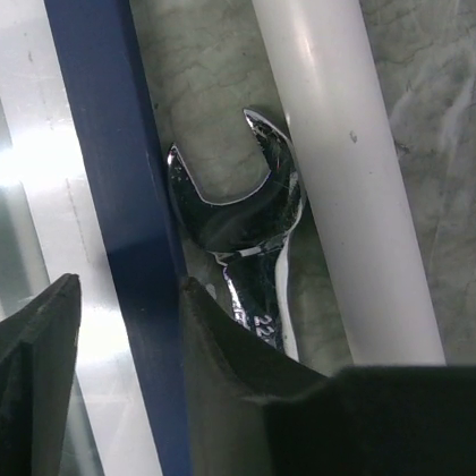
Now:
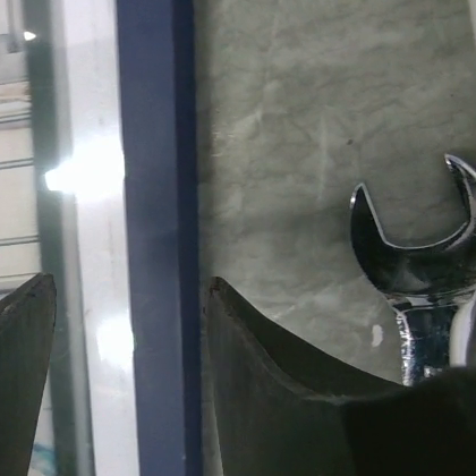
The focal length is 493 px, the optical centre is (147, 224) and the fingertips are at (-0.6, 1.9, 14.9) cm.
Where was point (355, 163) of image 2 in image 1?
[167, 128]
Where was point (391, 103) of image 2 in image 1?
[192, 65]
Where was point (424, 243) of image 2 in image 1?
[238, 197]
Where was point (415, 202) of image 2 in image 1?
[226, 159]
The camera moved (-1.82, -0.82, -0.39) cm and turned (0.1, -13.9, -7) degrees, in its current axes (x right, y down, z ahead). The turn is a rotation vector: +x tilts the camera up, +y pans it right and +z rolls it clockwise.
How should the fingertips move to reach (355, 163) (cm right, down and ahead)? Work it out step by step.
Match in image 1: (167, 128)
Lens distortion: small
Corrected for the turn = (167, 128) rotated by (-0.1, 13.9, 7) degrees = (302, 136)
Shift in x = 302 - 355 = -53 px
Pixels from centre = 302 - 147 = 155 px
Depth = (focal length * move right - pixels from centre * move ahead) / shift = (493 * (-1.82) - 155 * (-0.39)) / (-53) = (-897.26 - (-60.45)) / (-53) = -836.81 / (-53) = 15.8 cm
Right of the camera = (x - centre x) * depth / focal length = (355 - 147) * 15.8 / 493 = 6.7 cm
Down from the camera = (y - centre y) * depth / focal length = (163 - 224) * 15.8 / 493 = -2.0 cm
Offset = (right, down, depth) - fingertips = (6.7, -2.0, 15.8) - (-0.6, 1.9, 14.9) = (7.3, -3.9, 0.9) cm
Would the fingertips close on that exact spot? no
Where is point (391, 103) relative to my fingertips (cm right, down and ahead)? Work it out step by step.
Match in image 1: (192, 65)
Lens distortion: small
Corrected for the turn = (192, 65) rotated by (-0.1, 13.9, 7) degrees = (338, 71)
Shift in x = 338 - 391 = -53 px
Pixels from centre = 338 - 147 = 191 px
Depth = (focal length * move right - pixels from centre * move ahead) / shift = (493 * (-1.82) - 191 * (-0.39)) / (-53) = (-897.26 - (-74.49)) / (-53) = -822.77 / (-53) = 15.5 cm
Right of the camera = (x - centre x) * depth / focal length = (391 - 147) * 15.5 / 493 = 7.7 cm
Down from the camera = (y - centre y) * depth / focal length = (103 - 224) * 15.5 / 493 = -3.8 cm
Offset = (right, down, depth) - fingertips = (7.7, -3.8, 15.5) - (-0.6, 1.9, 14.9) = (8.3, -5.7, 0.6) cm
Would the fingertips close on that exact spot? no
